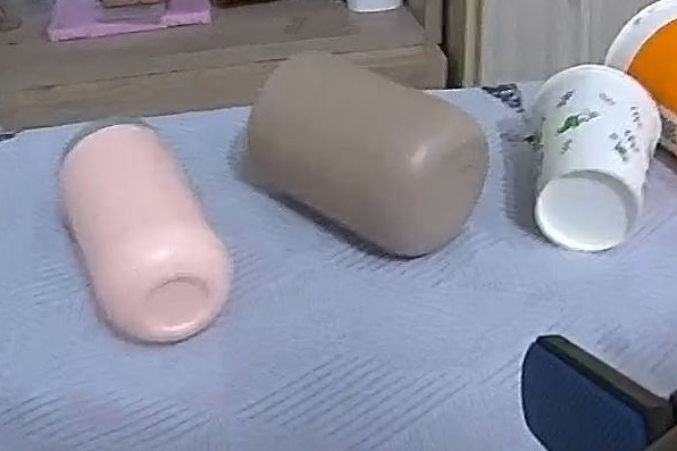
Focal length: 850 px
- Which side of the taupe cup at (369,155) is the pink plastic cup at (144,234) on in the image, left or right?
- left
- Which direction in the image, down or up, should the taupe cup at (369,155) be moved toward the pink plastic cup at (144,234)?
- down
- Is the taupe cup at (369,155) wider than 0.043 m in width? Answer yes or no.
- yes
